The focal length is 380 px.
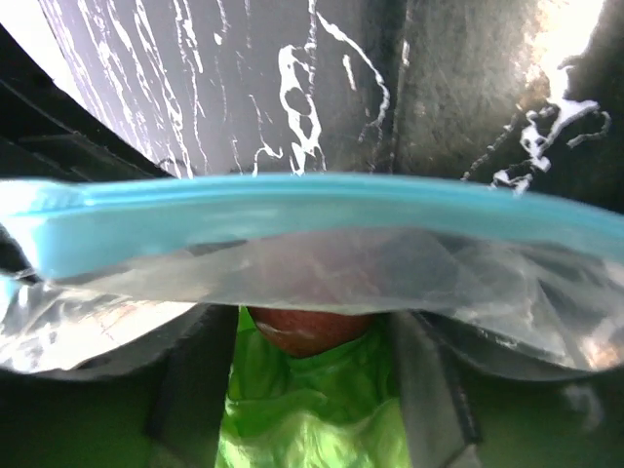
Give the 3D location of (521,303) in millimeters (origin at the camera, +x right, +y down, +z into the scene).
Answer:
(63, 20, 117)

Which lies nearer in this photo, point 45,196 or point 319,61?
point 45,196

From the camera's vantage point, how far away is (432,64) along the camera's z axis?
4.08 inches

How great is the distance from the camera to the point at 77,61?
470mm

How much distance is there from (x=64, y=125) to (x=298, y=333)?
0.104m

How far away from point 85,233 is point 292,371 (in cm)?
9.2

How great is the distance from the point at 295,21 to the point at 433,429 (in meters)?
0.135

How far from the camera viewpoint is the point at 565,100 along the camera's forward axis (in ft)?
0.272

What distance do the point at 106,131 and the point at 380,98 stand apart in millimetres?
92

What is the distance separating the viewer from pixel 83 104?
585mm

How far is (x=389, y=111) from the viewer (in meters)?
0.123

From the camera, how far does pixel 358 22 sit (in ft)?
0.380

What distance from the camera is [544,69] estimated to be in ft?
0.273

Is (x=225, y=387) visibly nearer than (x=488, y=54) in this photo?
No

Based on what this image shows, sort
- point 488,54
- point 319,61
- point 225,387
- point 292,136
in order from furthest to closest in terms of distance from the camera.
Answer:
point 292,136
point 319,61
point 225,387
point 488,54

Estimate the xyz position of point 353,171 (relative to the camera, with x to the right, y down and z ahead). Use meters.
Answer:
(0.015, -0.027, 0.152)

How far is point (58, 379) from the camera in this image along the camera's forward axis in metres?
0.043
